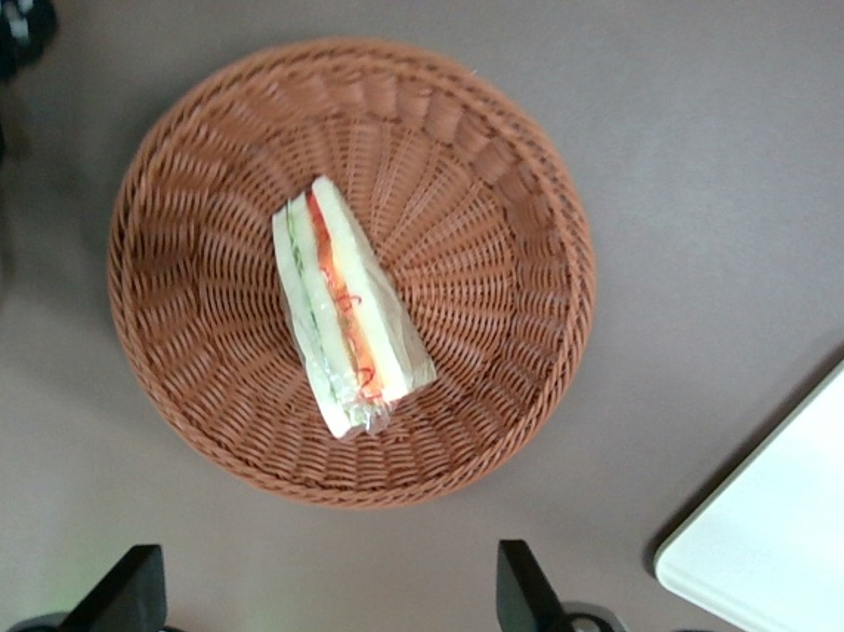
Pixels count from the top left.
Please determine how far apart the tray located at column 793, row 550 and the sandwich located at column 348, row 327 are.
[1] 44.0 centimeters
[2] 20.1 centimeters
1
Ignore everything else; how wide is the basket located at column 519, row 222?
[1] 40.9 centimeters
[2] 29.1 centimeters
2
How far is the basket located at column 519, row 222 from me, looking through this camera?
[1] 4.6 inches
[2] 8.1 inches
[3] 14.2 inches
3
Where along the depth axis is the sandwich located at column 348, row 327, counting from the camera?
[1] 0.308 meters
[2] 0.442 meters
1
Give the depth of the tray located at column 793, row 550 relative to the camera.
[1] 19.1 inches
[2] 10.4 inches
1
